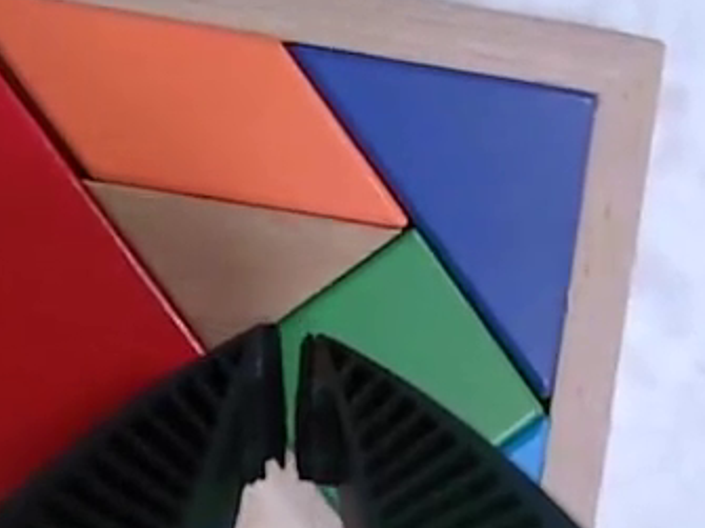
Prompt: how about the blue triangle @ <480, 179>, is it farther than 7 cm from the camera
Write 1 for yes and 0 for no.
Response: 1

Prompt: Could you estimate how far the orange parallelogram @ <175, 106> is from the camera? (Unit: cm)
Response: Maybe 14 cm.

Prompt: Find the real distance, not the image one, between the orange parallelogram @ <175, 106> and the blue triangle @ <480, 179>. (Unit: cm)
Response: My estimate is 5 cm.

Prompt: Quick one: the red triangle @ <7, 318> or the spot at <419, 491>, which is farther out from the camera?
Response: the red triangle @ <7, 318>

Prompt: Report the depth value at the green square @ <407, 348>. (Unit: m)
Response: 0.14 m or so.

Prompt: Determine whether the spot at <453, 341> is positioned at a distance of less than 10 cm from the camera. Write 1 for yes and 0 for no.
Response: 0

